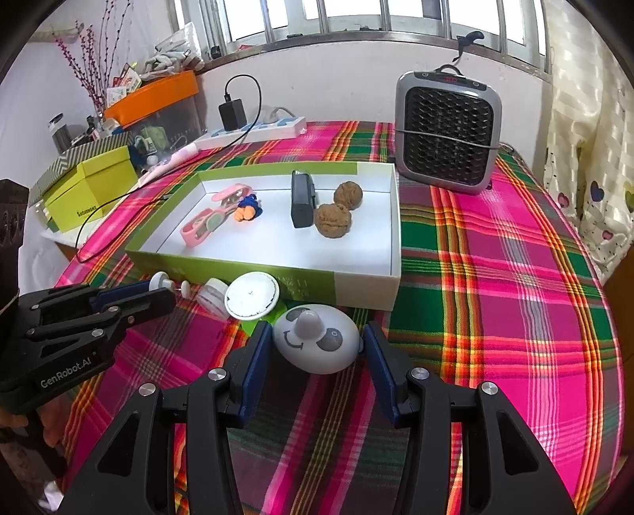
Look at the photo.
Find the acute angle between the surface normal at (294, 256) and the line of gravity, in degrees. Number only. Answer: 2
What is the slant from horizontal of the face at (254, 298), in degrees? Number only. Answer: 2
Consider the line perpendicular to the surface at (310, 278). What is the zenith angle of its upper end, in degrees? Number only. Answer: 85
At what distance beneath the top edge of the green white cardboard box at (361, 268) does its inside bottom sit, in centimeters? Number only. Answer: 3
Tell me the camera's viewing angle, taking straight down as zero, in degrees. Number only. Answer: 44
